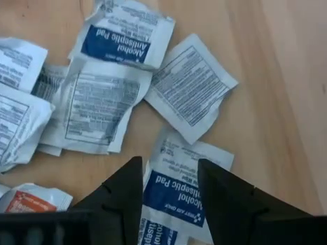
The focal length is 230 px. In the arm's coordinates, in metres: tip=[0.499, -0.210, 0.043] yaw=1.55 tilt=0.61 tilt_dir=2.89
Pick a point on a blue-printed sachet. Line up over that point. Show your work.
Blue-printed sachet: at (167, 192)
Going straight down, the gripper lands at: (167, 169)
Gap right in the image ≈ 0.000 m
Gap up in the image ≈ -0.012 m
Image right, in the arm's axes = (cos(yaw), sin(yaw)) = (cos(1.55), sin(1.55)) = (0.021, 1.000)
Image up, in the arm's axes = (-sin(yaw), cos(yaw)) = (-1.000, 0.021)
Move = gap right * image right + gap up * image up = 0.000 * (0.021, 1.000) + (-0.012) * (-1.000, 0.021) = (0.012, 0.000) m
New position = tip + move = (0.499, -0.210) + (0.012, 0.000) = (0.511, -0.210) m
Length of the move = sqrt(0.012^2 + 0.000^2) = 0.012 m
Lined up before the move (within 0.02 m)? 0.012 < 0.02, so yes
